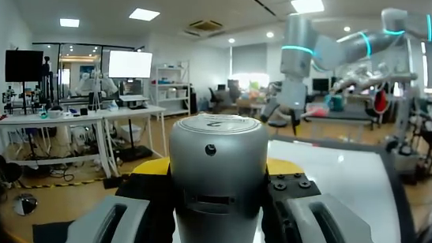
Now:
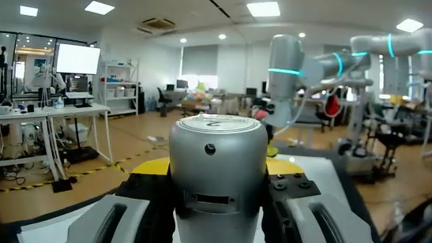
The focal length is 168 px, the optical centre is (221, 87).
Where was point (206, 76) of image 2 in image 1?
[257, 74]
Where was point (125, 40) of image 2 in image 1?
[174, 44]
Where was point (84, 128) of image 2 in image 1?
[138, 128]
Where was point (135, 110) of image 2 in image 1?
[187, 110]
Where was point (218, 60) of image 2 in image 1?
[267, 58]
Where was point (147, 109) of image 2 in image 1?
[199, 109]
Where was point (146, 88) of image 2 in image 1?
[198, 89]
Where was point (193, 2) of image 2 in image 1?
[238, 3]
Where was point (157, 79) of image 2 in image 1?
[208, 79]
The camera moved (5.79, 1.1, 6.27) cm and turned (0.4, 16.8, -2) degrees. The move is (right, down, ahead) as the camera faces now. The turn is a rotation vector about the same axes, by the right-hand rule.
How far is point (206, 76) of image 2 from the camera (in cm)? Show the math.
Same point in image 1: (257, 74)
Lens distortion: small
With the camera's turn undone = (257, 74) rotated by (-0.4, -16.8, 2) degrees = (208, 76)
Shift in x = 208 - 206 = 2 px, too small to triangulate
Depth ≈ 539.9 cm
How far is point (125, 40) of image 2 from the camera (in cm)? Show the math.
Same point in image 1: (174, 44)
Lens distortion: too large to triangulate
Depth ≈ 436.9 cm
